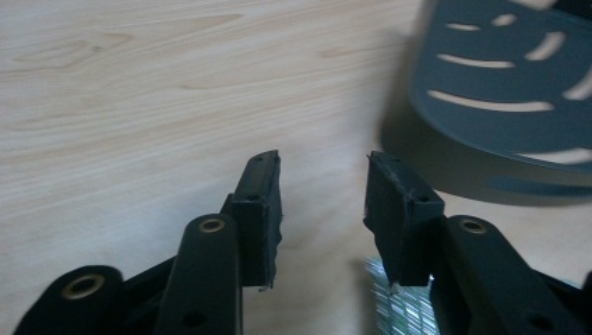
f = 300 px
The image puts the spot at [35, 267] at a depth of 11.9 centimeters.
The distance from the camera to the spot at [203, 101] is 16.9 centimeters.
distance from the spot at [525, 242] to the spot at [419, 109] is roughly 9.1 centimeters
